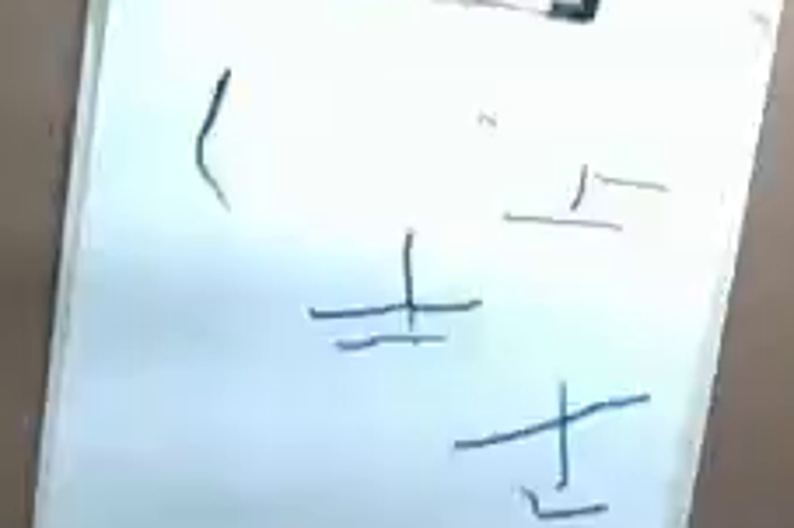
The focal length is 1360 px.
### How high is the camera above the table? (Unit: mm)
~441 mm.

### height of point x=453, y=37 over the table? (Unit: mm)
~0 mm.

